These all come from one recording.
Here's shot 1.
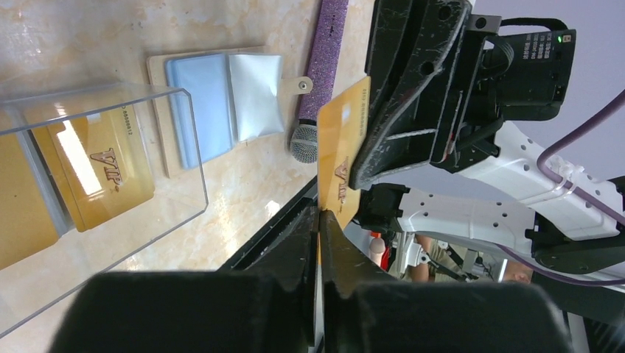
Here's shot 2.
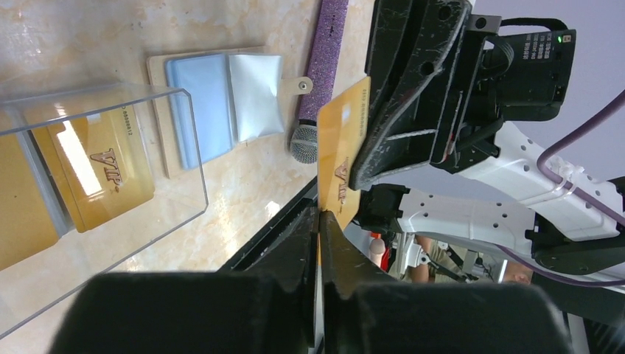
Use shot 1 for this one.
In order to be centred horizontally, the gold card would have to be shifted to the right.
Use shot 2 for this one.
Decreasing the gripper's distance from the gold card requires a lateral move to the left.
